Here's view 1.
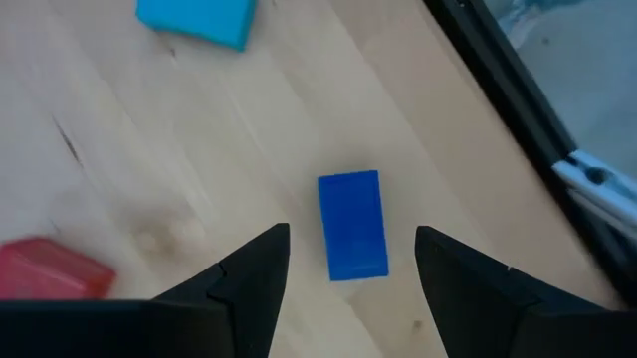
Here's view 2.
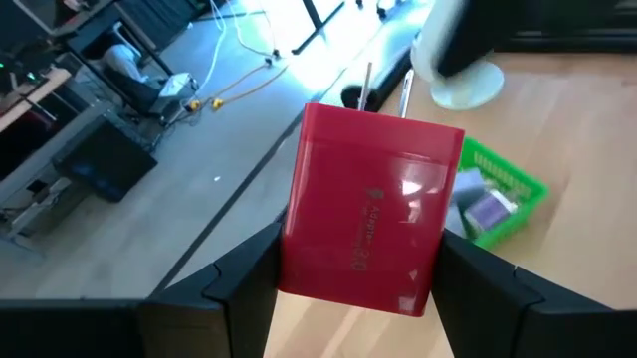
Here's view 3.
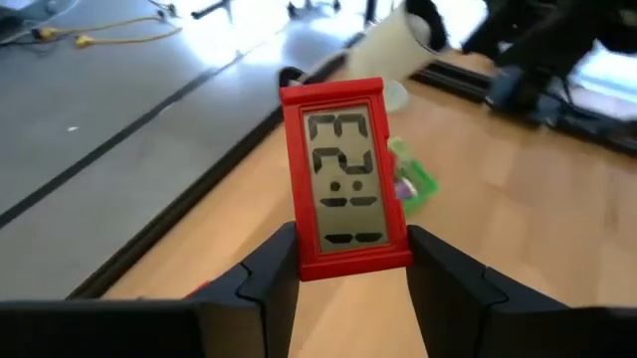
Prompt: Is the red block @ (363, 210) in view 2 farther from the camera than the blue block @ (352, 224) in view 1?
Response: no

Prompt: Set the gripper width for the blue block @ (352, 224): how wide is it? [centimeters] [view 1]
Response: around 3.5 centimeters

